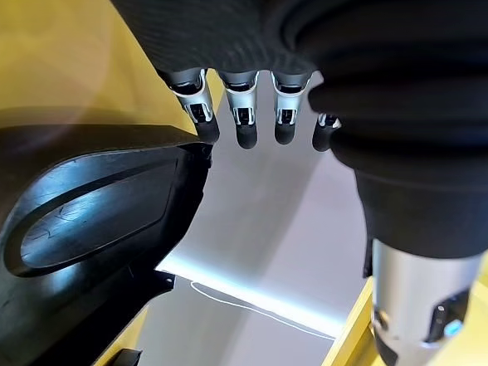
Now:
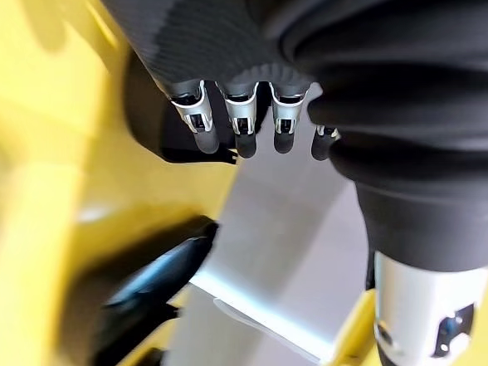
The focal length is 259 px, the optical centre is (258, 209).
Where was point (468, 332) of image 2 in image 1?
on the gripper
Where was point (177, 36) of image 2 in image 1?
on the gripper
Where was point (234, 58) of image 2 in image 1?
on the gripper
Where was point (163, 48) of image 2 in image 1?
on the gripper
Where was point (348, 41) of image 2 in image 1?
on the gripper
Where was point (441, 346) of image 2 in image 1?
on the gripper
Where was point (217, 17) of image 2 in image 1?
on the gripper
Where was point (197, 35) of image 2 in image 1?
on the gripper
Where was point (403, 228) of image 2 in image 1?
on the gripper
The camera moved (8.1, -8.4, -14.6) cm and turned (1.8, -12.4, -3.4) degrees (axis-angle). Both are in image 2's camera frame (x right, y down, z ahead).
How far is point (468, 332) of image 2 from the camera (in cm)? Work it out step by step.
In image 1: it moves with the camera, so can't triangulate
Estimated depth ≈ 7.3 cm
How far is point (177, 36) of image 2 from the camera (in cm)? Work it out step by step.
In image 1: it moves with the camera, so can't triangulate
Estimated depth ≈ 7.2 cm
